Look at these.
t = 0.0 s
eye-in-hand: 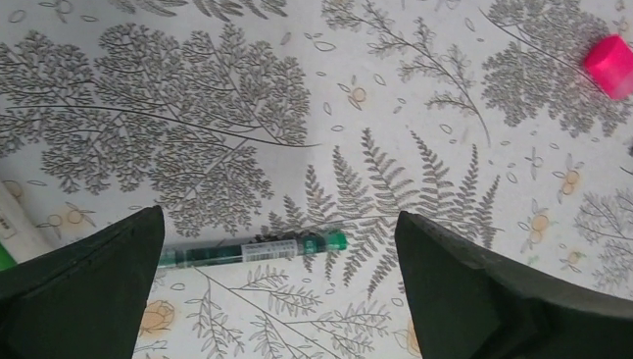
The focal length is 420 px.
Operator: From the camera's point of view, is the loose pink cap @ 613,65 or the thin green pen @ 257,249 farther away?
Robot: loose pink cap
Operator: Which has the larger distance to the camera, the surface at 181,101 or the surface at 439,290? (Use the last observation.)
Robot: surface at 181,101
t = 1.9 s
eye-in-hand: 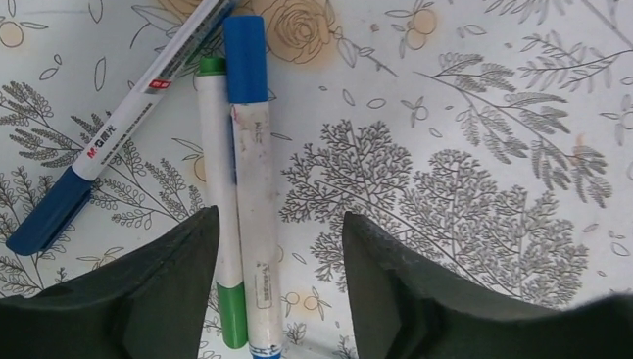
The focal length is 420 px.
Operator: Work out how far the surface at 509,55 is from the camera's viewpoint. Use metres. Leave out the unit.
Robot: 0.182
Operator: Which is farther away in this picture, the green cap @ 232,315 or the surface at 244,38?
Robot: green cap @ 232,315
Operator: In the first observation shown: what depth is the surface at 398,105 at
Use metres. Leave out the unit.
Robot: 0.238
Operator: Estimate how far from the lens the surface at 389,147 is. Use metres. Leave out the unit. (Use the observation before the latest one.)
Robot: 0.242
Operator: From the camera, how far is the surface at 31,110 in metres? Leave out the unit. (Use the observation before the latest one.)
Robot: 0.180
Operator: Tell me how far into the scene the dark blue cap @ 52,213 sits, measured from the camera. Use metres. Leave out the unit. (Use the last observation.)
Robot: 0.156
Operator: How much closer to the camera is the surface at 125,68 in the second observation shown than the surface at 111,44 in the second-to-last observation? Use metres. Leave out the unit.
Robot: 0.028
